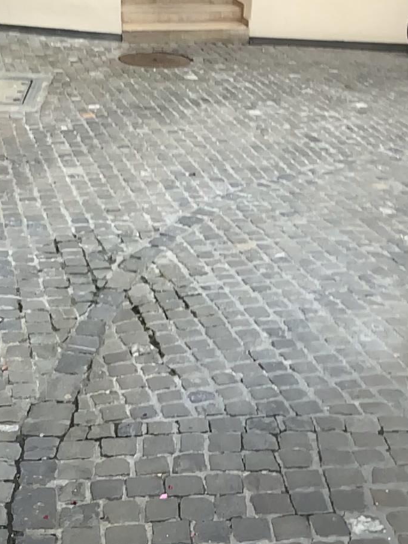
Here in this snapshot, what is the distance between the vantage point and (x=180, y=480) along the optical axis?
2.77 m

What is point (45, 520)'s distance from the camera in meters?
2.59

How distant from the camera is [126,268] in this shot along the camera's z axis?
429 centimetres

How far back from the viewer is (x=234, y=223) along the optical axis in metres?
4.88

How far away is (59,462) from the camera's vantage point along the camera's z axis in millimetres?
2853

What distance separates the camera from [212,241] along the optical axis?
464 centimetres

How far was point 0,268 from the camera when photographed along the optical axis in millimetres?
4221

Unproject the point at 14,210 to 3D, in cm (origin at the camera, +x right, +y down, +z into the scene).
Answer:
(-97, -32, 490)

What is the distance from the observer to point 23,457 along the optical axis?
2866mm

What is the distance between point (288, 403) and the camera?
3.18m
